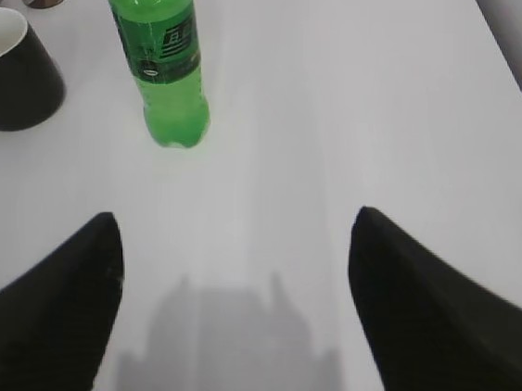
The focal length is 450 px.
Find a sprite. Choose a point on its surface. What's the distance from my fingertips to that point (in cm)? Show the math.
Where the fingertips would meet: at (238, 247), depth ~ 12.1 cm
Sprite: at (159, 49), depth ~ 33.0 cm
Ahead = object depth - fingertip depth = 33.0 - 12.1 = 20.9 cm
Right of the fingertips ~ -6.0 cm
Down from the fingertips ~ -10.0 cm
Total distance = sqrt(ahead**2 + right**2 + down**2) = sqrt(20.9**2 + (-6.0)**2 + (-10.0)**2) = 23.9 cm
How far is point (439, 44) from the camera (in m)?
0.488
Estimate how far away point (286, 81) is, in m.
0.466
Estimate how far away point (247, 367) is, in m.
0.308
